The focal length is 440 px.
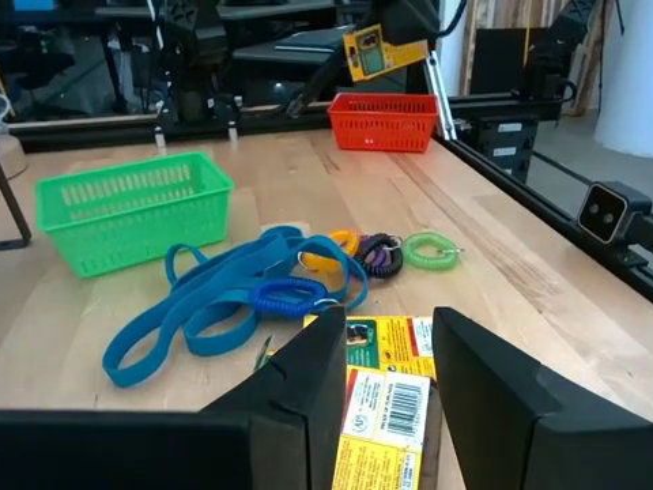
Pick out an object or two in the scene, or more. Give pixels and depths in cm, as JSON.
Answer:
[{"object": "red basket", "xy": [381, 121], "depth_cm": 58.7}]

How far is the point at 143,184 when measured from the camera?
17.00 inches

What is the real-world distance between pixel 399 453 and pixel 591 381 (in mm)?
140

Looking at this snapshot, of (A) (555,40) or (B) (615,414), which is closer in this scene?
(B) (615,414)

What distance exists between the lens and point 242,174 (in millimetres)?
547

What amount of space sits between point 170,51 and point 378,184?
34.3 centimetres

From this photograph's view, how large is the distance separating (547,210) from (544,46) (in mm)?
435

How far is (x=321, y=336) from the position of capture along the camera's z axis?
86 mm

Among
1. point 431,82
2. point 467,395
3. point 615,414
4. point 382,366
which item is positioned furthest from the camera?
point 431,82

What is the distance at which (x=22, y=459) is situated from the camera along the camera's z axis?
38 millimetres

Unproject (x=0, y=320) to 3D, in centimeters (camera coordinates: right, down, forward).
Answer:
(-22.9, 5.3, 31.7)

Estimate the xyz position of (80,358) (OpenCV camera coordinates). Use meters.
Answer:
(-0.156, 0.072, 0.285)

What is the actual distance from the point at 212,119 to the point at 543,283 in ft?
1.678

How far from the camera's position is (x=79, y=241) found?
332 millimetres

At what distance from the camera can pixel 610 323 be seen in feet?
0.997

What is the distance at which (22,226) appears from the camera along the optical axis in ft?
1.330

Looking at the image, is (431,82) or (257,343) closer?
(257,343)

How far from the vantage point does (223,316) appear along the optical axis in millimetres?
314
